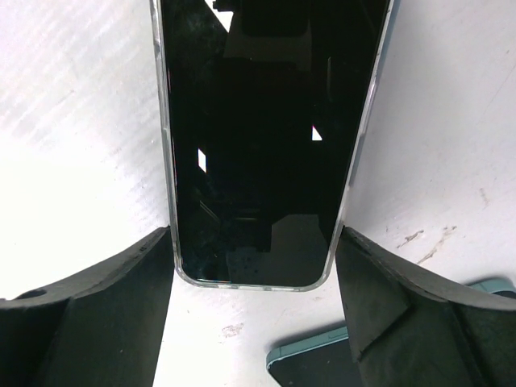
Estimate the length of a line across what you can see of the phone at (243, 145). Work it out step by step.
Actual span ~ 7.1 cm
Edges: (164, 145), (355, 145)
Apparent span = 355 - 164 = 191 px
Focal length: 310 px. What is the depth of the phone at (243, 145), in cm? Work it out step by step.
Depth = focal length * actual span / apparent span = 310 * 7.1 / 191 = 11.5 cm
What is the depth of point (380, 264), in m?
0.096
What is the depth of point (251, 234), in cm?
13.6
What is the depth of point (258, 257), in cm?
14.1
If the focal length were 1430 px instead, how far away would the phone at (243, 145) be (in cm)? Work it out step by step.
Depth = focal length * actual span / apparent span = 1430 * 7.1 / 191 = 53.2 cm
